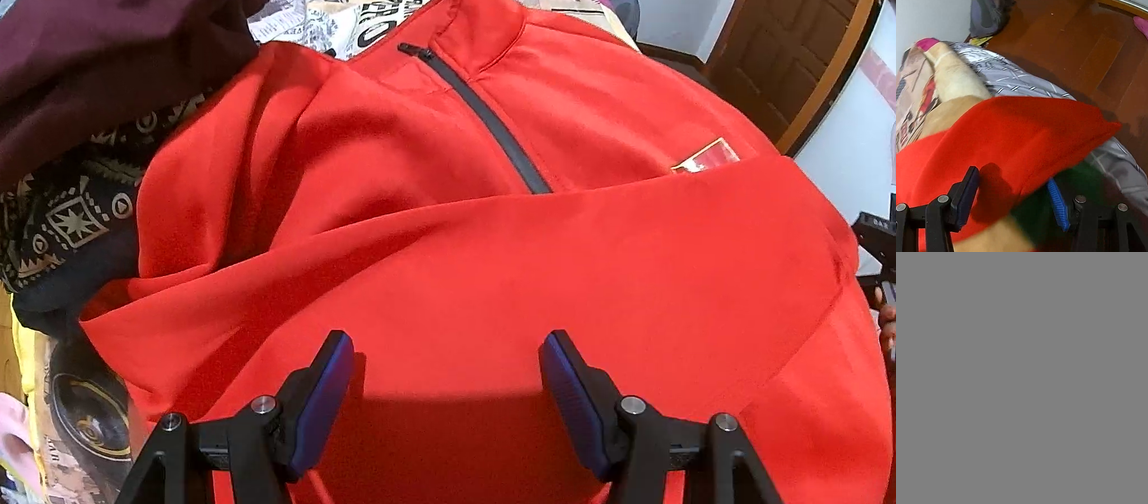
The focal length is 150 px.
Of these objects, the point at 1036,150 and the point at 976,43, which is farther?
the point at 976,43

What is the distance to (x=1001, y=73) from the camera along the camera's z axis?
14.70 inches

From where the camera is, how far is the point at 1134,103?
481 mm

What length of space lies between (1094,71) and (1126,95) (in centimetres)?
18.3

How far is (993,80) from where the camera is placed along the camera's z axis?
35.6 cm

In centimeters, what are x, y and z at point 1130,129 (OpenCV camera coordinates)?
(43.3, 0.8, 47.8)

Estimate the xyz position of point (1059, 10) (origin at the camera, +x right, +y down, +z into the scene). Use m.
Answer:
(0.269, -0.784, 0.764)

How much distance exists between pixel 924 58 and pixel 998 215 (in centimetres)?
59.5

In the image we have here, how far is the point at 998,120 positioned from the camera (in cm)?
14.6

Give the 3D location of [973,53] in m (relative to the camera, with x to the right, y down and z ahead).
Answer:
(-0.160, -0.252, 0.448)

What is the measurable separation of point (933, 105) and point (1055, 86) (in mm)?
314

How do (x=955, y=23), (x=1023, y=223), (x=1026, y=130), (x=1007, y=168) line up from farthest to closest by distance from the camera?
1. (x=955, y=23)
2. (x=1026, y=130)
3. (x=1007, y=168)
4. (x=1023, y=223)

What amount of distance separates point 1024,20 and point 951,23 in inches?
25.72

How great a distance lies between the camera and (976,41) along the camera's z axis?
3.543ft

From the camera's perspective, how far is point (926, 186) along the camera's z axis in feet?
0.40

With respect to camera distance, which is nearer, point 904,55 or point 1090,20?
point 904,55

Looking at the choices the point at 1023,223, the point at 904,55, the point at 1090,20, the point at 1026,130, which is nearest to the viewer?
the point at 1023,223

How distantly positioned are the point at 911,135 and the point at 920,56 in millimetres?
339

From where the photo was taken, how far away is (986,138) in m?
0.14

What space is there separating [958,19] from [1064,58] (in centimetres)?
104.0

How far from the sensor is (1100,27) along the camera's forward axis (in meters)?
0.60

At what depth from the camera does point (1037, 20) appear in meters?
0.84

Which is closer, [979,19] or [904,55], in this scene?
[904,55]
